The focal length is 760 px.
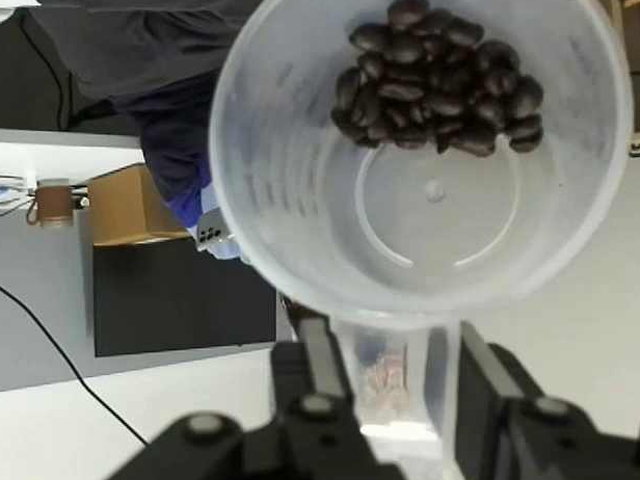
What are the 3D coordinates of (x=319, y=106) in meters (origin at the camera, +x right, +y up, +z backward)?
(0.000, 0.032, -0.188)

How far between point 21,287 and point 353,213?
2.094 m

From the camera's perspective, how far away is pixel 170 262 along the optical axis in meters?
2.356

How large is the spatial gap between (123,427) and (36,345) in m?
0.413

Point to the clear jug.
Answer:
(421, 233)

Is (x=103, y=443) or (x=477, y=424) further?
(x=103, y=443)

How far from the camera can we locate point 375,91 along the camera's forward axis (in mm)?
185

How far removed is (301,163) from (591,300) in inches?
77.11

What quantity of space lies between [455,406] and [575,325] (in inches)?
78.91

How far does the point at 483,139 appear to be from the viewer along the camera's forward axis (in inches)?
7.32

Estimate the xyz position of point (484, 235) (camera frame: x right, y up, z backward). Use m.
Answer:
(0.040, 0.001, -0.192)

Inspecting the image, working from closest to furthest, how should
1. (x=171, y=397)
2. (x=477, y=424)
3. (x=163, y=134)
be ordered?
(x=477, y=424), (x=163, y=134), (x=171, y=397)

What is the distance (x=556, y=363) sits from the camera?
2.093 metres

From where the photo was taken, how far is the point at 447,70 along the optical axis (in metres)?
0.182

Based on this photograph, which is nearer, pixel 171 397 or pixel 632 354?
pixel 632 354

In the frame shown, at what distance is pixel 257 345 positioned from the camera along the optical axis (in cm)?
266.8

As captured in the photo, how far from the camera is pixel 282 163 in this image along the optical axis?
18.2 centimetres

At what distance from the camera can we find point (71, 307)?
220.5cm
